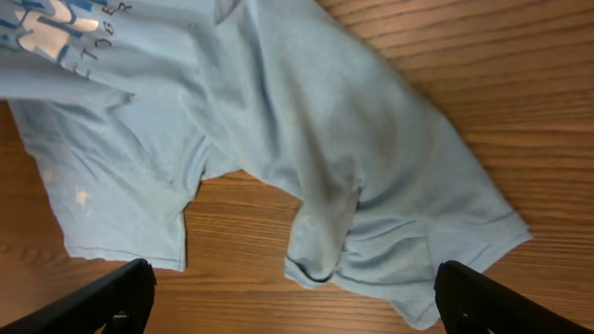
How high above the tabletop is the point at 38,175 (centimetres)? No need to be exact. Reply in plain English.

Its height is 0 cm.

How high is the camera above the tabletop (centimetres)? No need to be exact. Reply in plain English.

It's 25 cm up.

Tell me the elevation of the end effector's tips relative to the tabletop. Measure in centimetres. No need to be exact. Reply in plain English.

I'd estimate 18 cm.

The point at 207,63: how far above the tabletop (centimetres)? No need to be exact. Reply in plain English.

It's 2 cm up.

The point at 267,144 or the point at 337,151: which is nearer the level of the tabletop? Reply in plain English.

It's the point at 337,151.

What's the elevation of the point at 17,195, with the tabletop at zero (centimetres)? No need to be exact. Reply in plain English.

Its height is 0 cm.

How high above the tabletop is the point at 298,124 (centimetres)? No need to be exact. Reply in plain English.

It's 3 cm up.

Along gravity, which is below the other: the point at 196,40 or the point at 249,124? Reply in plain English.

It's the point at 196,40.

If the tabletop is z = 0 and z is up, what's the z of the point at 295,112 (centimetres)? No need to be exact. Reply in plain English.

It's 3 cm up.

